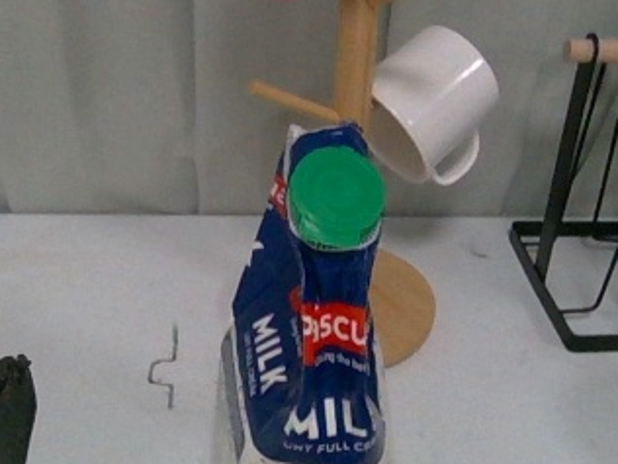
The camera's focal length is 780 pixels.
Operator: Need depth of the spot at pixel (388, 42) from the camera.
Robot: approximately 499 millimetres
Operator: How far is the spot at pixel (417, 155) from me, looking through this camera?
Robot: approximately 459 millimetres
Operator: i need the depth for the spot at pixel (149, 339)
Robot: approximately 488 millimetres
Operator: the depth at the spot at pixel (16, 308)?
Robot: approximately 508 millimetres
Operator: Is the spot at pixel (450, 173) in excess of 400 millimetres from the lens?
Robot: yep
